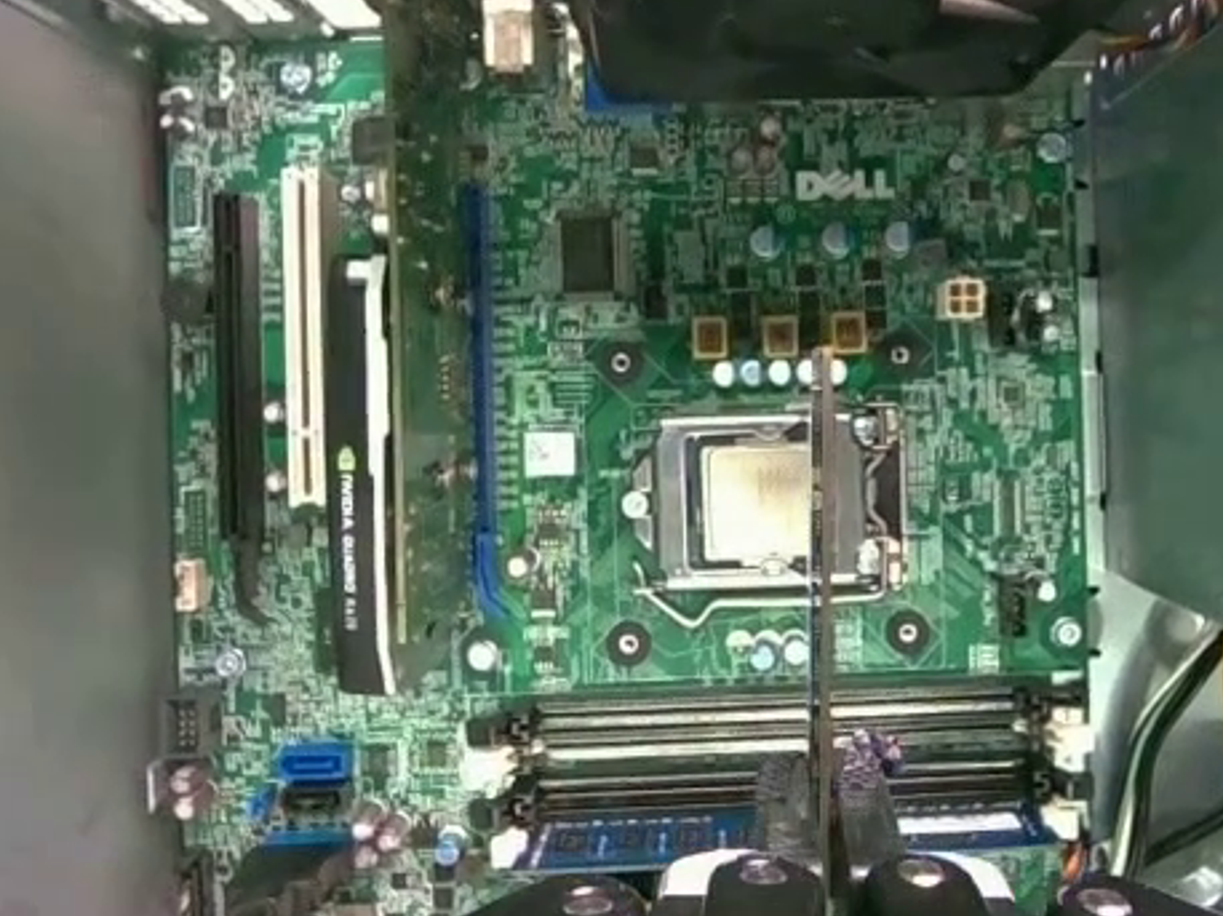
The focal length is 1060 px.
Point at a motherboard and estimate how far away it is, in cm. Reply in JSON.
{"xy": [500, 311], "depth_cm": 28.3}
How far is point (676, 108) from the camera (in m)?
0.285
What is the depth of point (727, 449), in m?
0.280
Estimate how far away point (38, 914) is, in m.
0.226
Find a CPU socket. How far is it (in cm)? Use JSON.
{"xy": [719, 503], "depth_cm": 28.0}
